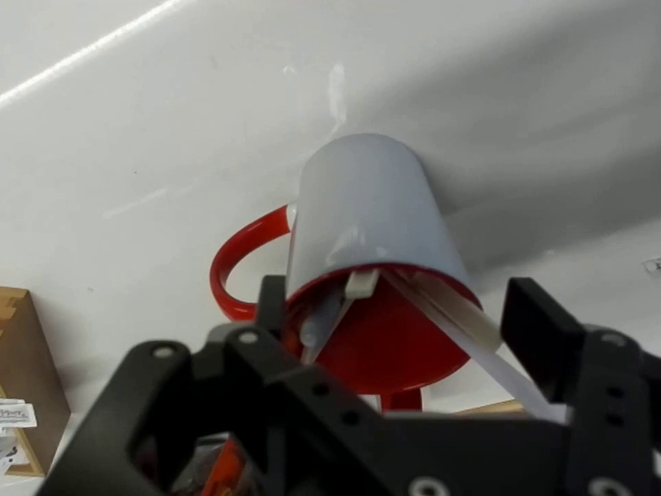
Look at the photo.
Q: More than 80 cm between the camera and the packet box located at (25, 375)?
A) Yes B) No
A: B
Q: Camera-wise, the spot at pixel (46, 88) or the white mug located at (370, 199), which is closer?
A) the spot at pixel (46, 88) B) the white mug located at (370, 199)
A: B
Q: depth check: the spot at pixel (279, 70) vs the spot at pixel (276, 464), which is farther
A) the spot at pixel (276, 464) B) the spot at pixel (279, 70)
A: B
